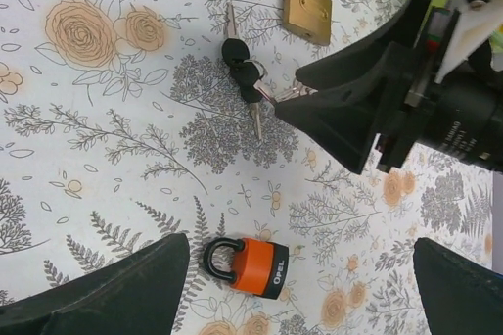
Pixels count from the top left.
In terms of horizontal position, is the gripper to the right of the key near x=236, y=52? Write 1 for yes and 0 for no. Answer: 1
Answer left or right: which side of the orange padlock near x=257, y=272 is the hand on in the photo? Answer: Right.
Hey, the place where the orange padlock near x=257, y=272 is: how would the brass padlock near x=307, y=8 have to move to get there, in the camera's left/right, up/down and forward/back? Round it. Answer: Left 4 centimetres; down 23 centimetres; back 4 centimetres.
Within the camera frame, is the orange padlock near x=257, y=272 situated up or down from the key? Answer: Down.
